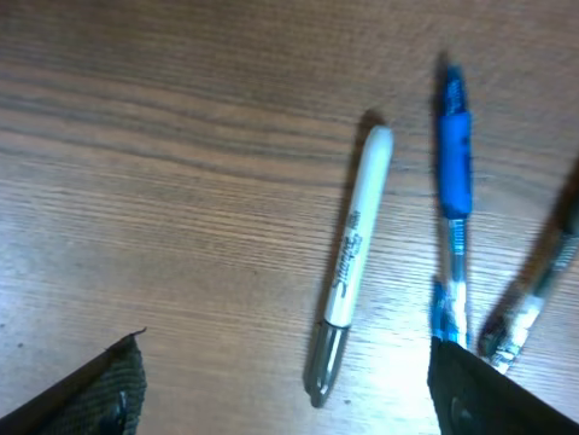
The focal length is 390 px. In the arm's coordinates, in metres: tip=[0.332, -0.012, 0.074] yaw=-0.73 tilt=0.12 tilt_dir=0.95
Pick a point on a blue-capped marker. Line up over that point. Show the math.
Blue-capped marker: pixel (455, 180)
Spot straight below the gripper: (293, 239)
Gap right in the picture ~ 0.063 m
Gap up in the picture ~ 0.029 m
Picture right, in the arm's axes = (cos(yaw), sin(yaw)) = (cos(-0.73), sin(-0.73)) = (0.745, -0.667)
Picture up, in the arm's axes = (-sin(yaw), cos(yaw)) = (0.667, 0.745)
Move = gap right * picture right + gap up * picture up = 0.063 * (0.745, -0.667) + 0.029 * (0.667, 0.745) = (0.066, -0.020) m
Goal = tip + move = (0.332, -0.012) + (0.066, -0.020) = (0.398, -0.032) m
Distance to move = sqrt(0.066**2 + (-0.020)**2) = 0.069 m
Lined up already (within 0.02 m)? 0.069 >= 0.02, so no
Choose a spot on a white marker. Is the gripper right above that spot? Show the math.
White marker: pixel (378, 151)
Spot straight below the gripper: (293, 239)
Gap right in the picture ~ 0.033 m
Gap up in the picture ~ 0.040 m
Picture right, in the arm's axes = (cos(yaw), sin(yaw)) = (cos(-0.73), sin(-0.73)) = (0.745, -0.667)
Picture up, in the arm's axes = (-sin(yaw), cos(yaw)) = (0.667, 0.745)
Move = gap right * picture right + gap up * picture up = 0.033 * (0.745, -0.667) + 0.040 * (0.667, 0.745) = (0.051, 0.008) m
Goal = tip + move = (0.332, -0.012) + (0.051, 0.008) = (0.383, -0.004) m
Distance to move = sqrt(0.051**2 + 0.008**2) = 0.052 m
Lined up (within 0.02 m)? 0.052 >= 0.02, so no
